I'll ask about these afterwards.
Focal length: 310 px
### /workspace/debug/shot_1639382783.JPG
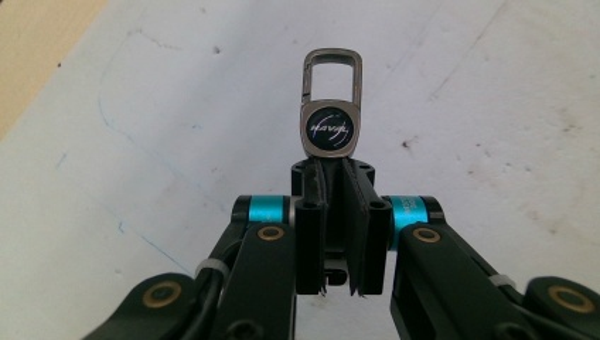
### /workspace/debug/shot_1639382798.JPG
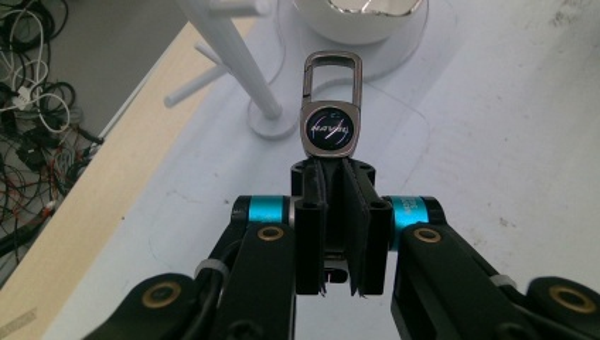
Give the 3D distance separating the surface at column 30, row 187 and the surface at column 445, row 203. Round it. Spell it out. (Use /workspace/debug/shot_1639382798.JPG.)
One hundred twenty-seven centimetres
